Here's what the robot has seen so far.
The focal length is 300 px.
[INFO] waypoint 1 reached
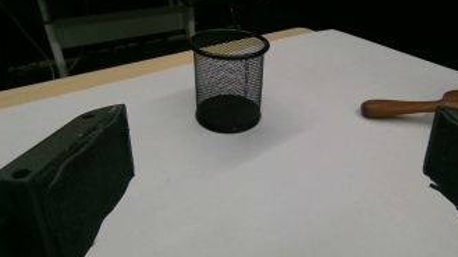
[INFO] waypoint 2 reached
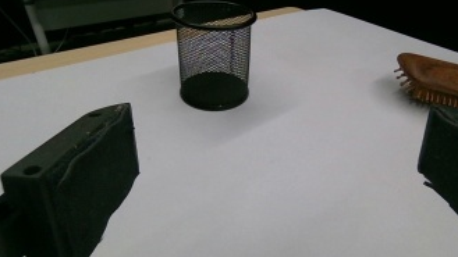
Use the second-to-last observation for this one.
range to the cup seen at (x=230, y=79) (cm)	32
